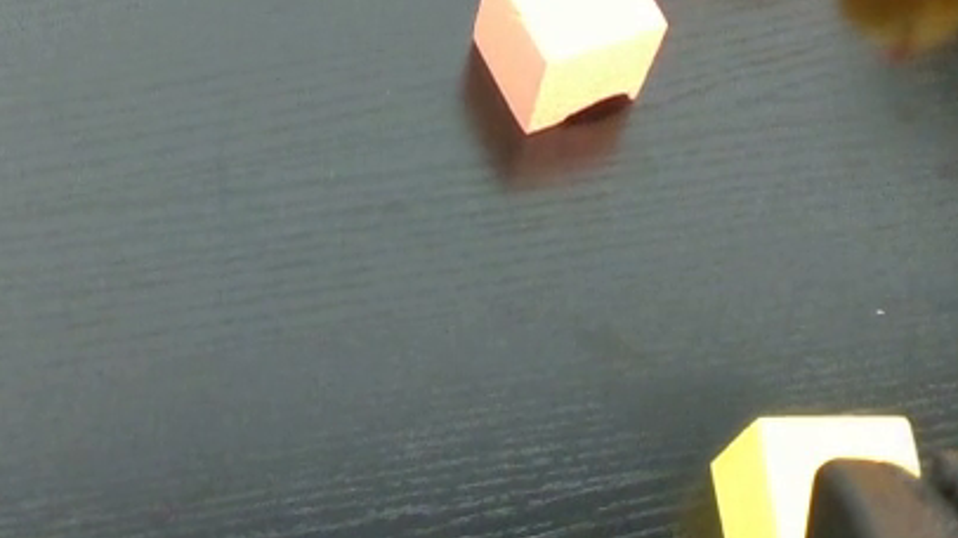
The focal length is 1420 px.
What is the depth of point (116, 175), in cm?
40.2
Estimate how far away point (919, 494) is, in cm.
10.2
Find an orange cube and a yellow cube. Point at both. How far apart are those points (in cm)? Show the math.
Orange cube: pixel (572, 27), depth ≈ 39.0 cm
Yellow cube: pixel (765, 470), depth ≈ 33.2 cm
Difference in the image plane ≈ 11.6 cm
Depth difference = 39.0 - 33.2 = 5.8 cm
Total distance = √(difference in the image plane² + depth difference²) = √(11.6² + 5.8²) = 13.0 cm
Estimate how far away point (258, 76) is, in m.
0.423
